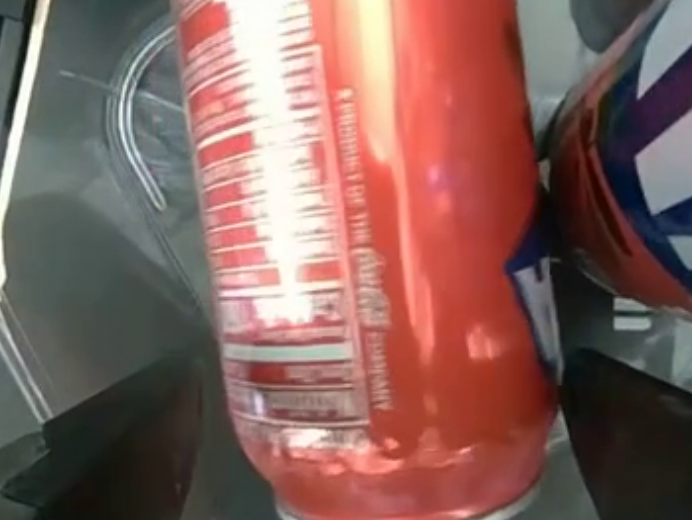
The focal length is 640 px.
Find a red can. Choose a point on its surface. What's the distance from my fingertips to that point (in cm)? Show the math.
Where the fingertips would meet: pixel (382, 378), depth: about 10.9 cm
Red can: pixel (354, 70), depth: about 8.1 cm
Ahead = object depth - fingertip depth = 8.1 - 10.9 = -2.8 cm
Right of the fingertips: about -0.6 cm
Down from the fingertips: about -4.4 cm
Straight-line distance = sqrt(ahead^2 + right^2 + down^2) = sqrt((-2.8)^2 + (-0.6)^2 + (-4.4)^2) = 5.2 cm
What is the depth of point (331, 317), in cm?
8.6
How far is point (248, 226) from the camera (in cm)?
8.9
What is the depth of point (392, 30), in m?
0.081
